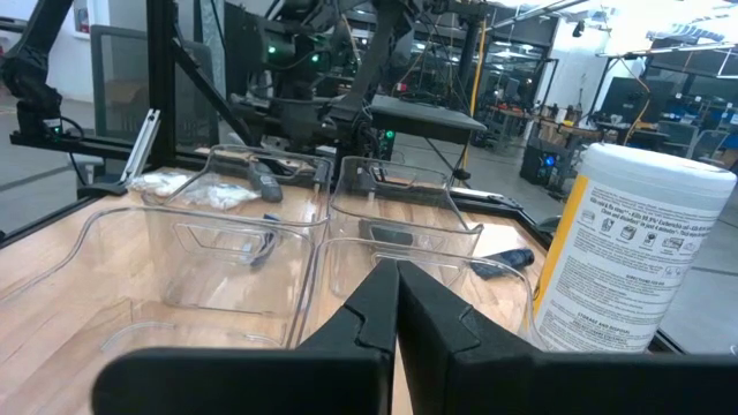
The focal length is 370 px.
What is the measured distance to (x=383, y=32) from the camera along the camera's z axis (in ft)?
2.30

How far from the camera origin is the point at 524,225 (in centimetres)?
74.5

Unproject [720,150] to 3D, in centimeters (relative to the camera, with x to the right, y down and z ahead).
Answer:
(464.2, -76.4, 486.3)

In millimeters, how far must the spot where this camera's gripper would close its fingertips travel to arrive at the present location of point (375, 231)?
221

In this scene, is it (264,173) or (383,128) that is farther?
(383,128)

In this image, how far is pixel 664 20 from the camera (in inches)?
183.26

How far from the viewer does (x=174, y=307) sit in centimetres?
35.5

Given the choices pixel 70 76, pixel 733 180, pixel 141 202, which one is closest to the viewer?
pixel 733 180

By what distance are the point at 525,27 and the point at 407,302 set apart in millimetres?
5972

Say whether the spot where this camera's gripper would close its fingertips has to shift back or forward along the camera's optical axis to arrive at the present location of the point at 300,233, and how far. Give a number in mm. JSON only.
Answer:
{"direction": "forward", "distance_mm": 202}

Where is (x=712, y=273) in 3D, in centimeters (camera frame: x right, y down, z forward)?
(305.2, 57.5, 327.1)

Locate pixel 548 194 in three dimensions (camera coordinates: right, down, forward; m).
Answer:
(2.242, -0.178, 4.592)

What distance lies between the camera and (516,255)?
1.823 ft

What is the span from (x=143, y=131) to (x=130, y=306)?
0.43 m

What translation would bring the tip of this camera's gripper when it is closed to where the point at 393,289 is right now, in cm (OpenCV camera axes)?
(-0.5, -0.1, -2.7)

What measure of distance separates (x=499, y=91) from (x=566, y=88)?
870 mm

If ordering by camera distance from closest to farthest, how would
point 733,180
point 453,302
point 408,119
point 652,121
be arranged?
1. point 453,302
2. point 733,180
3. point 408,119
4. point 652,121

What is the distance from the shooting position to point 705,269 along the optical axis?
11.035 feet

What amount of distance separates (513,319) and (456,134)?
74.6 cm

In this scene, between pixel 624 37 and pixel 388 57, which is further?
pixel 624 37

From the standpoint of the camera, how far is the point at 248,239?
321 millimetres

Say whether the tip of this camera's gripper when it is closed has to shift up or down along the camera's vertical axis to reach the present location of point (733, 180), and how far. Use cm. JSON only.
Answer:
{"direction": "up", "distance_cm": 4.0}

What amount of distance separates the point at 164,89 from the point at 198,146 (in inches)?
6.42

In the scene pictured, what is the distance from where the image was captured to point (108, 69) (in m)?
1.42

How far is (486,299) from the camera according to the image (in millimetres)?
468

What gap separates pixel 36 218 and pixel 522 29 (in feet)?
19.07

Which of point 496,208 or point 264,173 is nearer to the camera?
point 264,173
